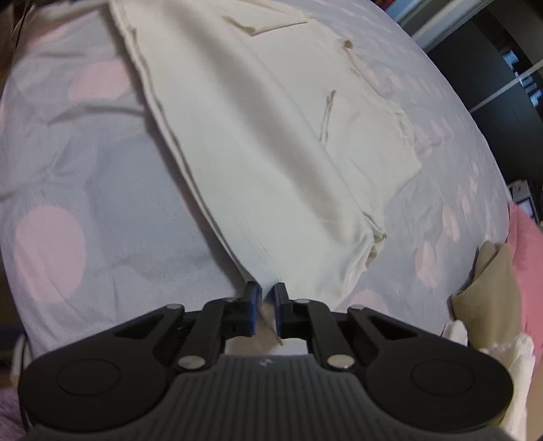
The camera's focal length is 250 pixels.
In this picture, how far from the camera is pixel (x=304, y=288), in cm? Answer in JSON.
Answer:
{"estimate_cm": 17.2}
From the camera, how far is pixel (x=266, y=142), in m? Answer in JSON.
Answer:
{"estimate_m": 0.210}
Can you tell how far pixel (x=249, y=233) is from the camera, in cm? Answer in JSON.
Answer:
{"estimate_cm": 16.8}
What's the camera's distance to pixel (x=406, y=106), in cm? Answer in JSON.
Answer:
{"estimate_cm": 45.5}
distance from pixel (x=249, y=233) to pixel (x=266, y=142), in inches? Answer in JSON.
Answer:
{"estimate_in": 3.5}
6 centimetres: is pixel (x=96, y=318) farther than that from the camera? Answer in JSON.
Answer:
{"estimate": true}
